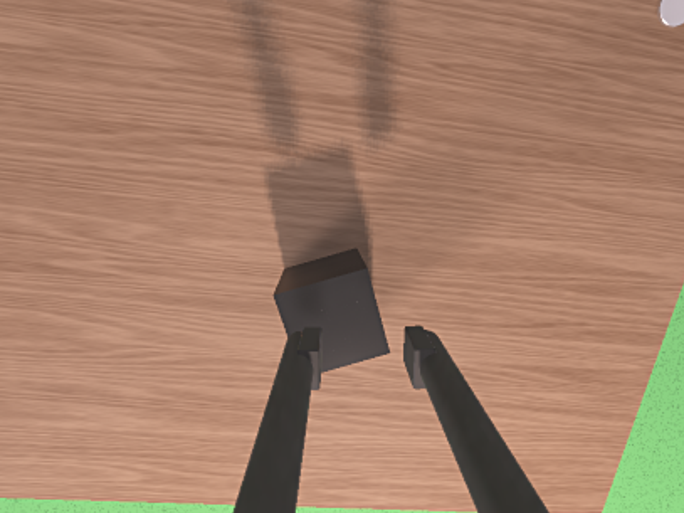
<question>How far across, left or right, is the coin at pixel x=676, y=5 from the jaws, in metres?</question>
<answer>0.179 meters to the right</answer>
<question>How far across, left or right, is the spot at x=614, y=248 from the jaws, in metres?</question>
<answer>0.171 meters to the right</answer>
<question>How far across, left or right, is the cube at pixel x=333, y=306 from the jaws, in metres?</question>
<answer>0.013 meters to the left</answer>
<question>How far across, left or right, is the spot at x=15, y=276 from the jaws, in metres?</question>
<answer>0.202 meters to the left</answer>
<question>How far across, left or right, is the spot at x=414, y=298 from the jaws, in metres?</question>
<answer>0.039 meters to the right</answer>
<question>Distance the end effector must still advance to draw level with the cube at pixel x=333, y=306, in metres?</question>
<answer>~0.024 meters</answer>
